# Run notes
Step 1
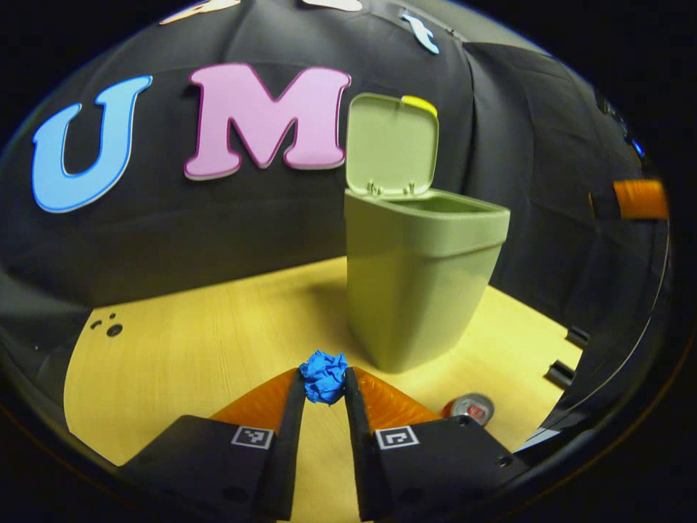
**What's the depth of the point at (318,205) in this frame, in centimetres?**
54.1

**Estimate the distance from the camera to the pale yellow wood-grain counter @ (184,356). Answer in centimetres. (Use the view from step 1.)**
31.2

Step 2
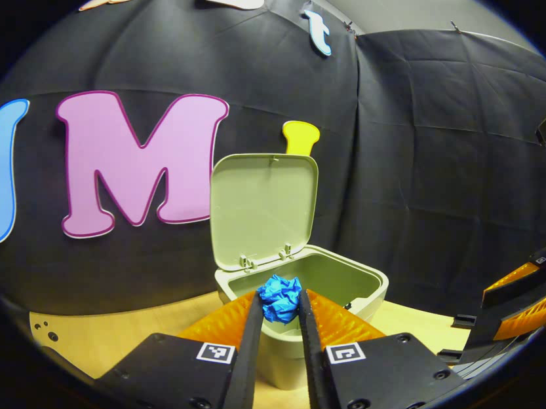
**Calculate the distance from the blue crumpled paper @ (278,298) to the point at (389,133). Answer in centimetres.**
88.2

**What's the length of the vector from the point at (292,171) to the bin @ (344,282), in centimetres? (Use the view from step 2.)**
23.1

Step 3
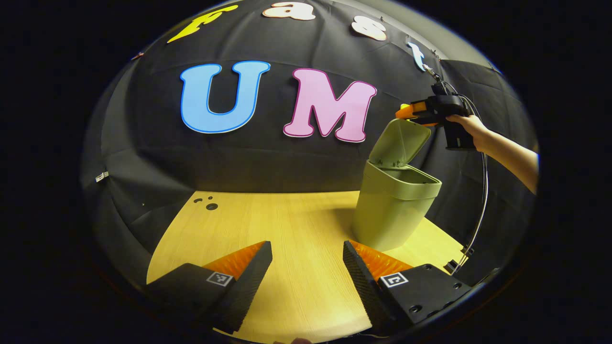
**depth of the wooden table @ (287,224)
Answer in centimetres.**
51.4

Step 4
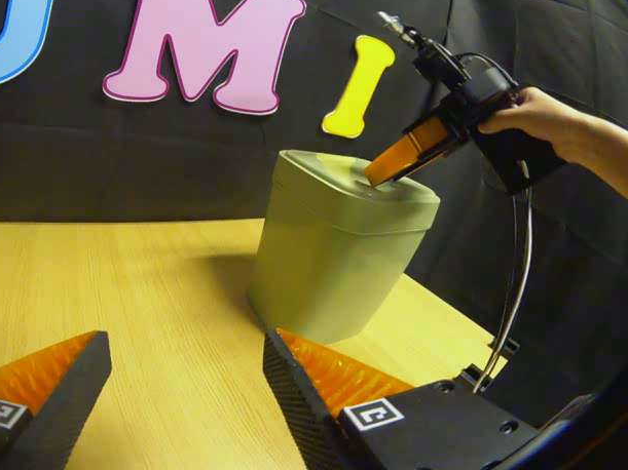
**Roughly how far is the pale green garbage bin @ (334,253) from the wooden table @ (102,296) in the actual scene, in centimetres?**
35.5

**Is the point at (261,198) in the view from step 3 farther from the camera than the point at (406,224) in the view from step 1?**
Yes

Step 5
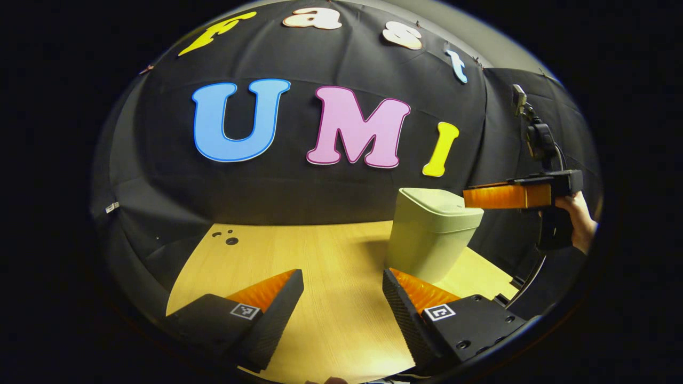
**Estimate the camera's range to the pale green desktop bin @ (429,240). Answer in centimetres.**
33.8

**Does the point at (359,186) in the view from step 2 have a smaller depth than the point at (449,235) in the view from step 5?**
No

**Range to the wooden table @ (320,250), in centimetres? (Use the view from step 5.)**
56.6

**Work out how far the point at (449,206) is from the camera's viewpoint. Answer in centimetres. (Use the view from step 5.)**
34.4

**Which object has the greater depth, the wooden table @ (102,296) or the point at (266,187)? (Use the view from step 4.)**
point at (266,187)

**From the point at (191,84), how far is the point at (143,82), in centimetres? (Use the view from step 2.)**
10.8

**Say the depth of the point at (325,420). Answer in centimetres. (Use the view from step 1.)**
24.3

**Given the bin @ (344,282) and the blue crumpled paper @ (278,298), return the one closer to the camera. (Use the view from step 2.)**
blue crumpled paper

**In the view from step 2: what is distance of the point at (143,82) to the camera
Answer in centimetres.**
28.7

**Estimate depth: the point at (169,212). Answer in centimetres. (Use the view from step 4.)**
64.7

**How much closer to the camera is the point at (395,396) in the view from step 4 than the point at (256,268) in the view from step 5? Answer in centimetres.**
34.0

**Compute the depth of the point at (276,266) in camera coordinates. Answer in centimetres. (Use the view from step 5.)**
46.1

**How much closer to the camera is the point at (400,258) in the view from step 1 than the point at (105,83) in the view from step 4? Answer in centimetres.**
14.3

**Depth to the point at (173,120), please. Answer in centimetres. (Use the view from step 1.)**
26.2

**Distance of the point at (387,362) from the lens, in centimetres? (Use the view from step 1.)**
32.4

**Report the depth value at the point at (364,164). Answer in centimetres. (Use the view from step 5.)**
61.6

